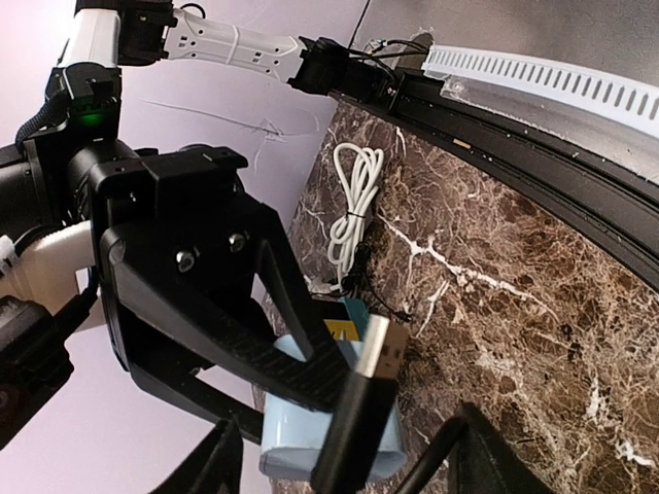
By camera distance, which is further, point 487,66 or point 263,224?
point 487,66

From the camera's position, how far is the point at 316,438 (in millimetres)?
85

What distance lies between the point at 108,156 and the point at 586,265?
31.1cm

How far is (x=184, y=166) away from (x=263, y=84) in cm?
68.0

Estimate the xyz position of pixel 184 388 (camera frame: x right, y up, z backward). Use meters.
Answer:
(-0.050, -0.052, -0.117)

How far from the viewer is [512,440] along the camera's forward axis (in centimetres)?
22.1

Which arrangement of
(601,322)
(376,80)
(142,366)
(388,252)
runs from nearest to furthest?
1. (142,366)
2. (601,322)
3. (388,252)
4. (376,80)

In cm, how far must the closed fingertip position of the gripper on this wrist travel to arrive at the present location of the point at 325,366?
2.1

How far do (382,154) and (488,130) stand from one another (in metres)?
0.170

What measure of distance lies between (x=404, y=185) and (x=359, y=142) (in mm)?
170

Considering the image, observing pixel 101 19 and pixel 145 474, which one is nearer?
pixel 101 19

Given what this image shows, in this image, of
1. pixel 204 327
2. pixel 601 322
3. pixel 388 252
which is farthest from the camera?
pixel 388 252

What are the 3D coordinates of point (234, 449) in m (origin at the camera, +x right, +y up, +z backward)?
(-0.022, -0.051, -0.078)

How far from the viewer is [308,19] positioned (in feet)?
2.164

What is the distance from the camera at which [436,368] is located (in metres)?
0.320

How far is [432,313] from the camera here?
34.3 centimetres

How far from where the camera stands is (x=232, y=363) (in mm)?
93

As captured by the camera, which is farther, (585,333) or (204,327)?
(585,333)

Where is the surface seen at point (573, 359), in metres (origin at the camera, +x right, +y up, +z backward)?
(0.177, -0.078, -0.197)

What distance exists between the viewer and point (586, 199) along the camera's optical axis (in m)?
0.209

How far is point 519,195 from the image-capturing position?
0.270 metres

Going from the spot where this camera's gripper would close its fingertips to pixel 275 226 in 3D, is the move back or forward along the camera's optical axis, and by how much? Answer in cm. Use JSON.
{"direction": "forward", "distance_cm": 3.8}

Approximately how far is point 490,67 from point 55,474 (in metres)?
0.969

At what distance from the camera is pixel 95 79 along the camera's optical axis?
0.175 meters

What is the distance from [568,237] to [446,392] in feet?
0.583

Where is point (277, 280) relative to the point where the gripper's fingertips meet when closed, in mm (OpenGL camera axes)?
(-17, 43, -27)

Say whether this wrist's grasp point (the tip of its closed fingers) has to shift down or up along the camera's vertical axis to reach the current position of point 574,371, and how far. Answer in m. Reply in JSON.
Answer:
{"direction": "down", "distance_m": 0.032}
